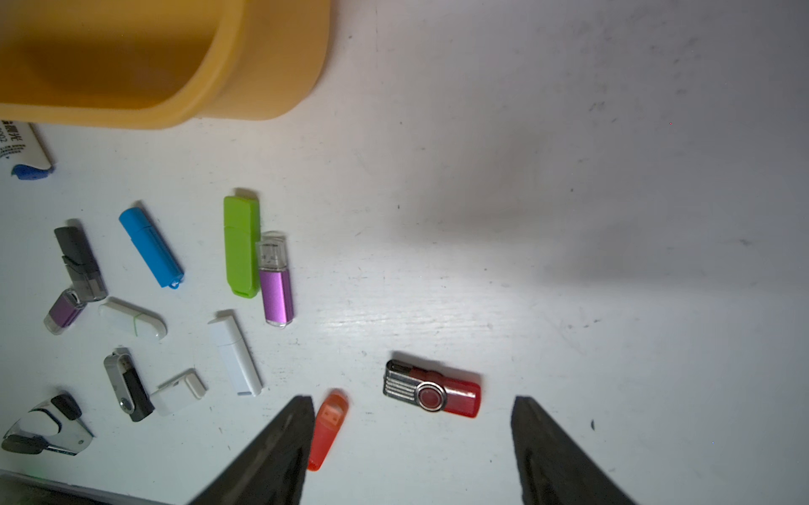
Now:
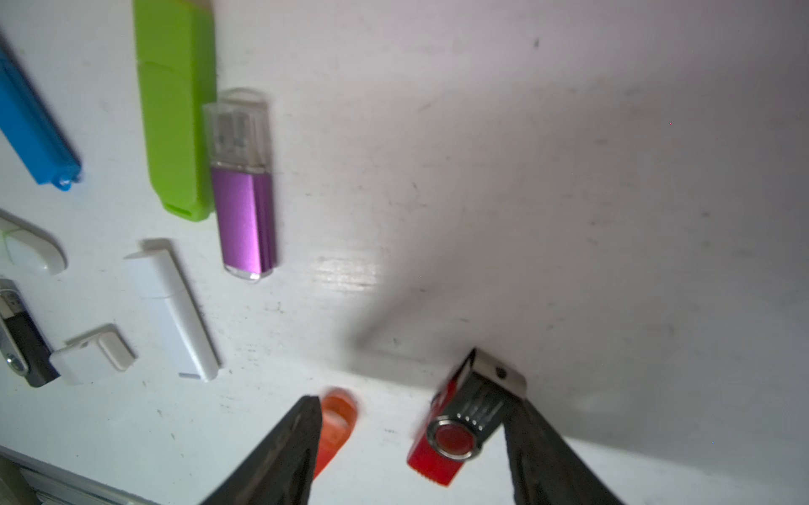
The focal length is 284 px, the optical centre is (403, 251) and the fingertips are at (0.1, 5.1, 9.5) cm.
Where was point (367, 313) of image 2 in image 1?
[345, 338]
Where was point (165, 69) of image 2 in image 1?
[237, 229]
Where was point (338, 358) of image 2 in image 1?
[333, 368]
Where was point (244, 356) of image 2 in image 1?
[277, 377]
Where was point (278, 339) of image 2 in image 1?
[297, 362]
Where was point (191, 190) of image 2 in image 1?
[249, 282]
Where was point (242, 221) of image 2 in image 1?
[276, 295]
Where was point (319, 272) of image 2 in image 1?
[317, 318]
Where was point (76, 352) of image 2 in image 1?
[170, 390]
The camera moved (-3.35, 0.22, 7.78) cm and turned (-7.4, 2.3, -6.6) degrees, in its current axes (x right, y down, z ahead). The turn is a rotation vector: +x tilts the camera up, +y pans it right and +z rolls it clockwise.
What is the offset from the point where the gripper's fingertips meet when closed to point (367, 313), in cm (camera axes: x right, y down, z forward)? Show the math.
In image 1: (345, 338)
Lens distortion: small
With the camera's turn undone = (345, 338) rotated by (7.4, -2.3, 6.6) degrees = (328, 292)
Parallax in x = 328 - 367 = -39 px
Pixels from centre = 328 - 403 = -75 px
Depth = (focal length * move right - pixels from centre * move ahead) / parallax = (284 * (-3.35) - (-75) * 7.78) / (-39) = (-951.4 - (-583.5)) / (-39) = -367.9 / (-39) = 9.4 cm
Right of the camera ≈ -1.2 cm
Down from the camera ≈ 1.9 cm
Offset = (right, down, depth) - fingertips = (-1.2, 1.9, 9.4) - (0.1, 5.1, 9.5) = (-1.3, -3.2, -0.1) cm
Between the fingers? no
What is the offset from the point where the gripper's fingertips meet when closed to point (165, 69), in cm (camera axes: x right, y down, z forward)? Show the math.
In image 1: (237, 229)
Lens distortion: small, but non-square pixels can throw off triangulation
Depth ≈ 7.6 cm
Right of the camera ≈ -6.4 cm
Down from the camera ≈ -4.6 cm
Offset = (right, down, depth) - fingertips = (-6.4, -4.6, 7.6) - (0.1, 5.1, 9.5) = (-6.5, -9.7, -1.9) cm
Between the fingers? no
